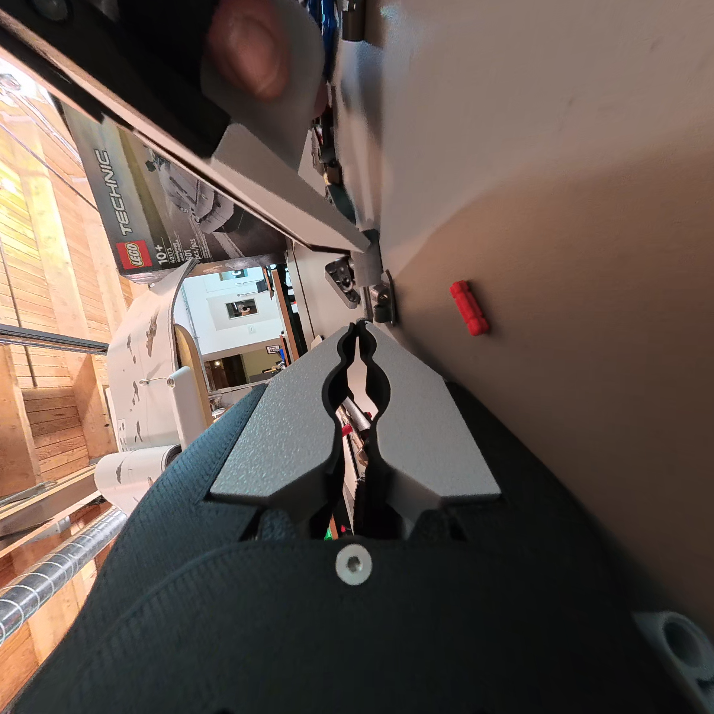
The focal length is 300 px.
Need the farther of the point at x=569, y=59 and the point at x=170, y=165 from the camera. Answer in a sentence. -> The point at x=170, y=165 is further away.
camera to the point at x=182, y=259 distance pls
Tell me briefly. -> 485 millimetres or so.
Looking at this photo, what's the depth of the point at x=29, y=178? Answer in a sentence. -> It's about 3863 millimetres away.
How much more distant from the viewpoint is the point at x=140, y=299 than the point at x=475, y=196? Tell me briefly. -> 401 millimetres farther.
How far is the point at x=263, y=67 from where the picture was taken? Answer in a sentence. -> The camera is 90 millimetres from the point at x=263, y=67.
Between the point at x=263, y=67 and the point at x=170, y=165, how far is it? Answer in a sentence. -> It comes to 500 millimetres.
